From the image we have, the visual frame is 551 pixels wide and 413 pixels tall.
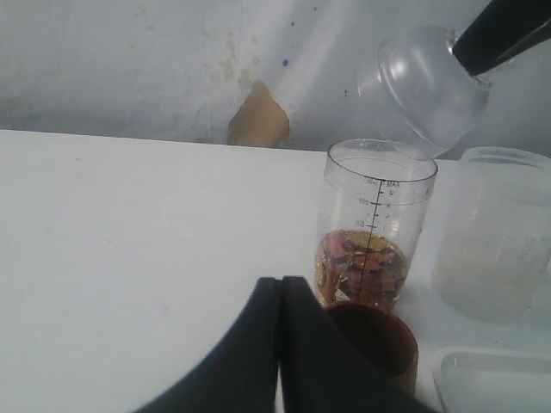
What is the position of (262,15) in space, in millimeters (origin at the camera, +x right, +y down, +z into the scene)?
(-19, -273, 675)

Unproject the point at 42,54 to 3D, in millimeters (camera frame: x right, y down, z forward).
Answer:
(-383, -221, 708)

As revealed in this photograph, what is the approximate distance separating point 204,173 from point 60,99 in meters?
0.322

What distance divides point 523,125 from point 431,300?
49.9cm

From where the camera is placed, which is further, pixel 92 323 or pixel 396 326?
pixel 92 323

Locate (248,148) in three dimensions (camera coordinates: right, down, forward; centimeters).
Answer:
(-4.5, -6.9, 73.4)

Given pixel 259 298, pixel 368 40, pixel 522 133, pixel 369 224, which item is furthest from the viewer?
pixel 522 133

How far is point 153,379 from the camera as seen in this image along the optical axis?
1.022 feet

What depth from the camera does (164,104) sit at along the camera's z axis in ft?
2.447

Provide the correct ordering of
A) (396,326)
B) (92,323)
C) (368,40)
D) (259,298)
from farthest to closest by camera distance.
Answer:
(368,40) → (92,323) → (396,326) → (259,298)

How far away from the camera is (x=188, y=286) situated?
403 mm

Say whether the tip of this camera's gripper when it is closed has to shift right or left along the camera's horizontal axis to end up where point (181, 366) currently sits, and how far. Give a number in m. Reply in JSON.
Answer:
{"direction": "left", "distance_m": 0.072}

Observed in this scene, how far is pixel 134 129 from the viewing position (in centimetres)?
76.9

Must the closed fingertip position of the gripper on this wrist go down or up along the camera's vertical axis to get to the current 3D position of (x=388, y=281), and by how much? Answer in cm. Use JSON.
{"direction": "down", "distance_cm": 4.5}

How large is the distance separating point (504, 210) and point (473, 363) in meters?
0.127

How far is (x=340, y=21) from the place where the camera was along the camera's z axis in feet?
2.224

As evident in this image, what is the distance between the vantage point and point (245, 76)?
0.721 meters

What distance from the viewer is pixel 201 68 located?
71.6 centimetres

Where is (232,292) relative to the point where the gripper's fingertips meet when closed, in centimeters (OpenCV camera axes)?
(-4.1, 6.7, 28.0)

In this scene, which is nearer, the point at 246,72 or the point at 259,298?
the point at 259,298

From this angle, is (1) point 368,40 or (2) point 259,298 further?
(1) point 368,40

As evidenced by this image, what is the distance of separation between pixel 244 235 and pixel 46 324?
21.3cm

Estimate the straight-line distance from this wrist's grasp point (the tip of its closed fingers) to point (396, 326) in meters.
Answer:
0.184

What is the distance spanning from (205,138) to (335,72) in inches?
10.18

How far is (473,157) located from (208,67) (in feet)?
1.536

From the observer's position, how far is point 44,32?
691mm

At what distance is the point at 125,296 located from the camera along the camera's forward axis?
0.384 m
